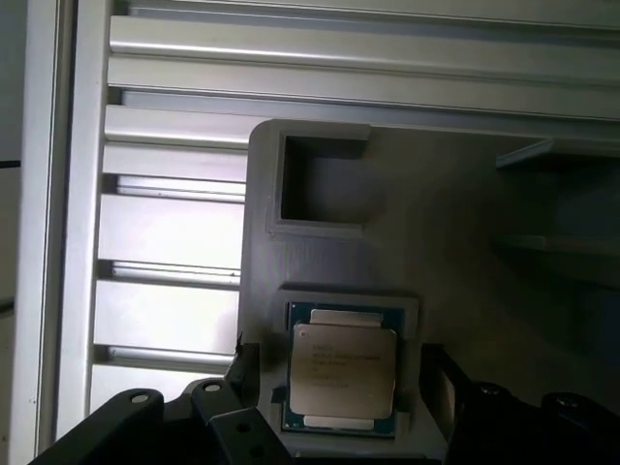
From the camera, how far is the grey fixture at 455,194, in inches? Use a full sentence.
The range from the camera to the grey fixture at 455,194 is 6.4 inches.
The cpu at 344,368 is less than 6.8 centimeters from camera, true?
no
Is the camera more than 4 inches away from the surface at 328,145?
yes
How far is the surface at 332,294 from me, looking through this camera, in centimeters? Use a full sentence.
The distance between the lens and the surface at 332,294 is 15.6 centimeters.
